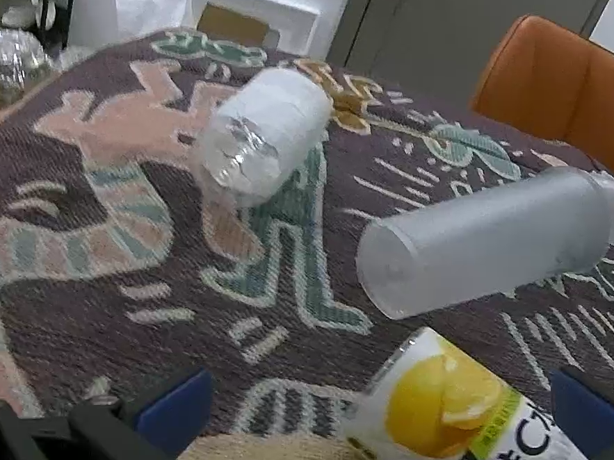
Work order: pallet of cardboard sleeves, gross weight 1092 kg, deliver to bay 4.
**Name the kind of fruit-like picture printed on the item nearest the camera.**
yellow citrus fruit

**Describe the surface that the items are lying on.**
They are lying on a dark woven cloth with cartoon-like figures in pink, green and tan.

**closest to cam between the thing at (265, 137) and the lemon-label bottle at (459, 443)?**
the lemon-label bottle

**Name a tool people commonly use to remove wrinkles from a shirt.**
a clothes iron

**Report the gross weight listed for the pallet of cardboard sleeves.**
The gross weight listed is 1092 kg.

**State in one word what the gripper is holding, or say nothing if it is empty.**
Nothing

